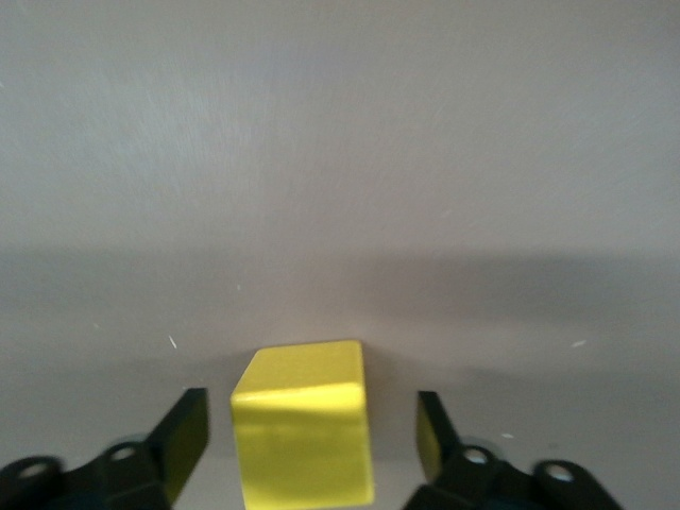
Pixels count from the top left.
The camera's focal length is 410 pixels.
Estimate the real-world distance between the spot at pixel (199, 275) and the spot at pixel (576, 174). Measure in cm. 17.5cm
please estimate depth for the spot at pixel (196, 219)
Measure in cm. 18.8cm
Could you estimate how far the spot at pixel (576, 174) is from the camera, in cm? 17.7cm
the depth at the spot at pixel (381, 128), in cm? 17.8cm
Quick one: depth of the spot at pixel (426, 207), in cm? 18.2cm
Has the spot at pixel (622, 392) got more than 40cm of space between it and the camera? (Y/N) N
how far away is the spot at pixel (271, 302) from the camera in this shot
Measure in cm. 19.2cm
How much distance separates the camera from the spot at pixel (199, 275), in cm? 19.2cm
